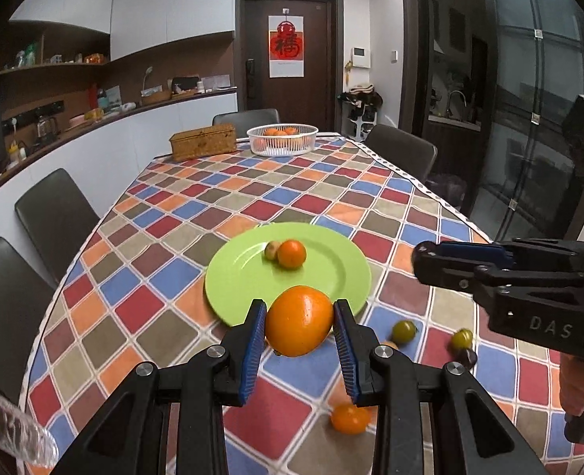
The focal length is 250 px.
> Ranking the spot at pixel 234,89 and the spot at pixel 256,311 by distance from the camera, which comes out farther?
the spot at pixel 234,89
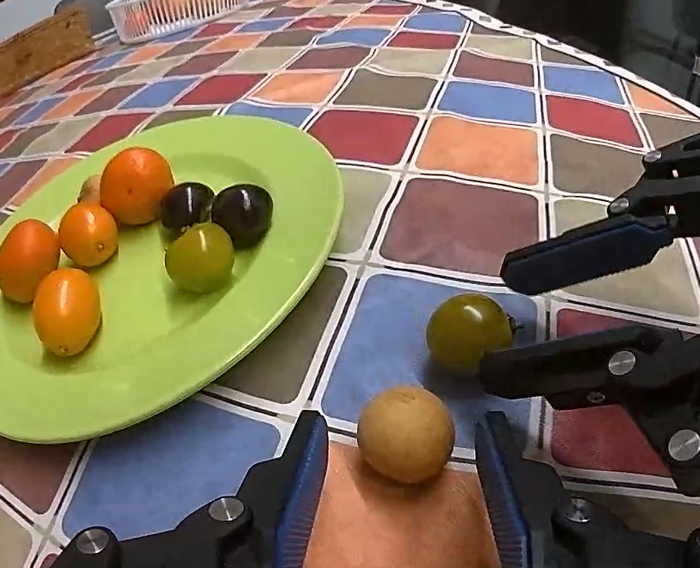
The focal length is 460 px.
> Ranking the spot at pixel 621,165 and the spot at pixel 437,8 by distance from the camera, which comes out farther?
the spot at pixel 437,8
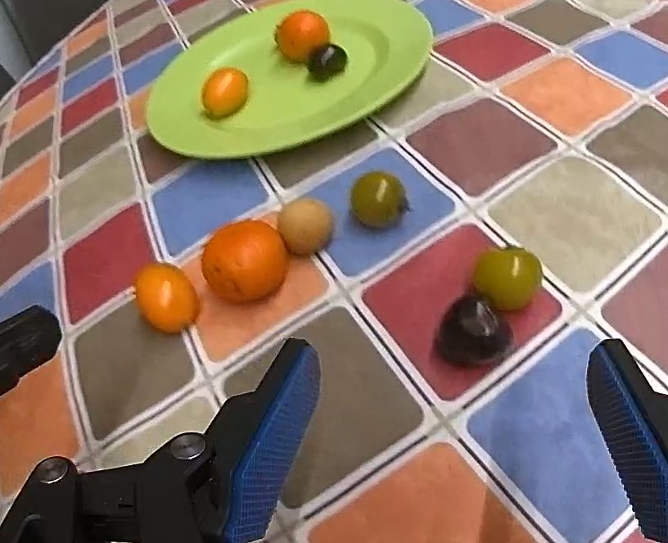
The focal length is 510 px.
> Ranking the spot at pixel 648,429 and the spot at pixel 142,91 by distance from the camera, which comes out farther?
the spot at pixel 142,91
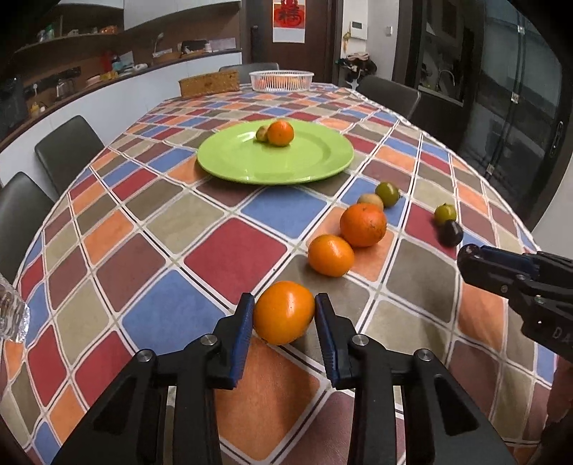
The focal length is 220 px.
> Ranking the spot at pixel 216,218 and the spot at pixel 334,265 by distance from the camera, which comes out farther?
the spot at pixel 216,218
